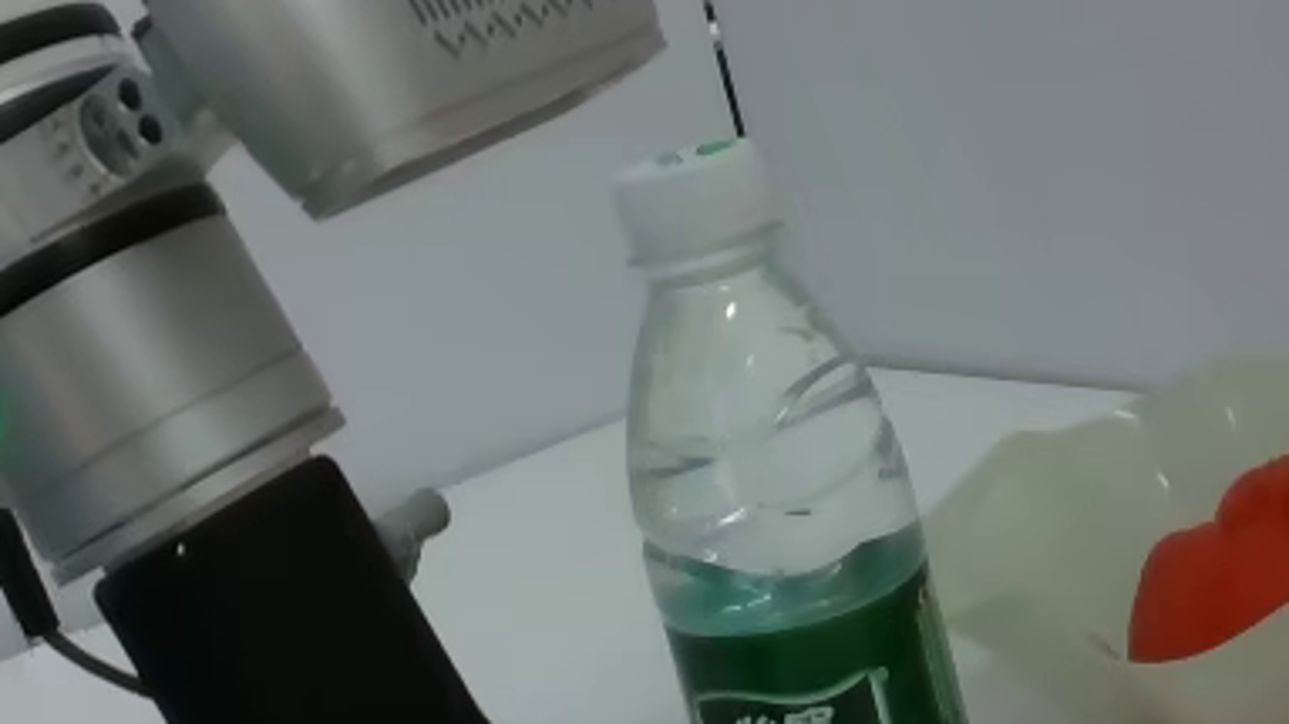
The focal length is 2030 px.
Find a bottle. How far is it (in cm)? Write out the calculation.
Pixel: (789, 611)
Opposite edges: (654, 593), (919, 528)
Apparent span = sqrt((919 - 654)**2 + (593 - 528)**2) = 273 px
True span ~ 5.8 cm
Distance from the camera = focal length * true span / apparent span = 2030 * 5.8 / 273 = 43.1 cm
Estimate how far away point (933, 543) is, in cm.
55.1
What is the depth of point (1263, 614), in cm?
44.8
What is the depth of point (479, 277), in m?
0.968
